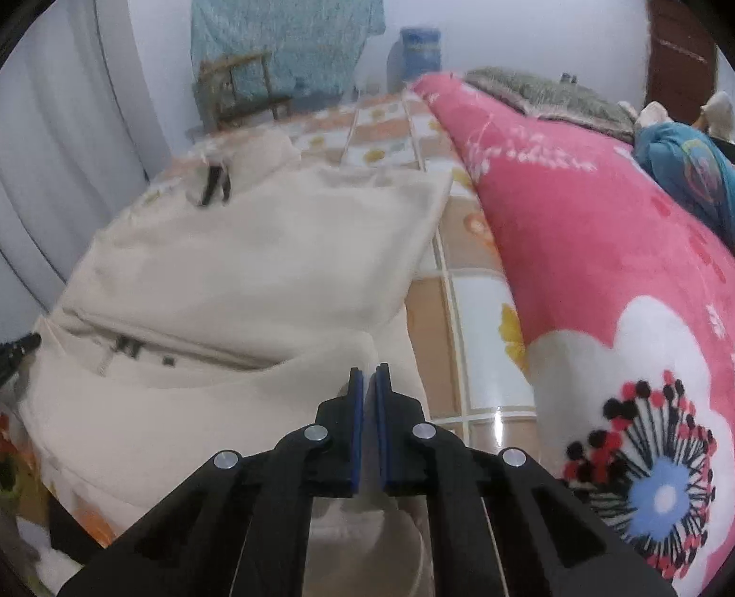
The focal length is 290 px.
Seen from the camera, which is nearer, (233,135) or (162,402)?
(162,402)

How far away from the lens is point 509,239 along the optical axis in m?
0.211

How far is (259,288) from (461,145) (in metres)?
0.324

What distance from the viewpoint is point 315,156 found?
390mm

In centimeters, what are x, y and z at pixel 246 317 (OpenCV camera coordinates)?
(-7.6, 1.2, 17.3)

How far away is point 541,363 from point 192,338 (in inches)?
8.58

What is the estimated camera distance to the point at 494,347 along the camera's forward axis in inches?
5.98

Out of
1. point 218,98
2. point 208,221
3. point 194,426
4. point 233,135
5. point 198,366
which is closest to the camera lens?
point 194,426

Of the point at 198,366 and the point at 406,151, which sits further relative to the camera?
the point at 406,151

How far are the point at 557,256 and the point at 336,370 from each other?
0.535 feet

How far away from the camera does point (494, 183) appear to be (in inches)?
10.03

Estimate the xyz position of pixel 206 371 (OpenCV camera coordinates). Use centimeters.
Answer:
(-10.2, 4.5, 16.0)

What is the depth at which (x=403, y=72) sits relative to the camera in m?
1.469

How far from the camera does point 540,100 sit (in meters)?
0.399

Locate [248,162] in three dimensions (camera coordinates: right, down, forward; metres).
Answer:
(-0.152, -0.177, 0.326)

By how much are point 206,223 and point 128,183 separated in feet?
5.001

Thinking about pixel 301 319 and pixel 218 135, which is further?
pixel 218 135

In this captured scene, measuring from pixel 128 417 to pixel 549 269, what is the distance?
292 mm

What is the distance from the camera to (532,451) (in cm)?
11.5

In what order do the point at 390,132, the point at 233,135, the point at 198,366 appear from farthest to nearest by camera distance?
the point at 233,135, the point at 390,132, the point at 198,366

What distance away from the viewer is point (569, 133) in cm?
36.5

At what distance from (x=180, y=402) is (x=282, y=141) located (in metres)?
0.337

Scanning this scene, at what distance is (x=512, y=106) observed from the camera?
0.435 m
